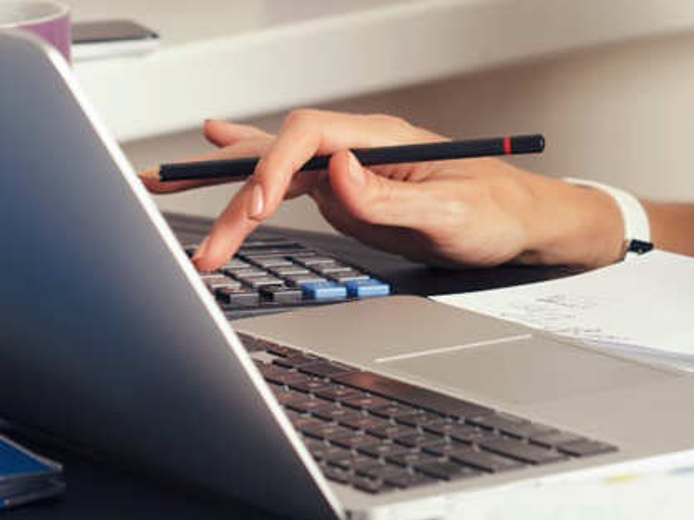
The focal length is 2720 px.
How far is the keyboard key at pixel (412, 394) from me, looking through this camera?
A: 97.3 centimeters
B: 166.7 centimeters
A
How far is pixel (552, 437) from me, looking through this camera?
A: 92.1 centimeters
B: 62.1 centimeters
A
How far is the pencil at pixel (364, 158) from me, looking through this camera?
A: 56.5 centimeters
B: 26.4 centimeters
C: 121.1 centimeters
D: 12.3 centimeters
C
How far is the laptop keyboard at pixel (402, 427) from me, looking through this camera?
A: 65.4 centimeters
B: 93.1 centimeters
B
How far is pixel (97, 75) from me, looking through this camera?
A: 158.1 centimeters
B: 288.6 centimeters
A
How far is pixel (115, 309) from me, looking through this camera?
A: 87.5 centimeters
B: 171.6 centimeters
A
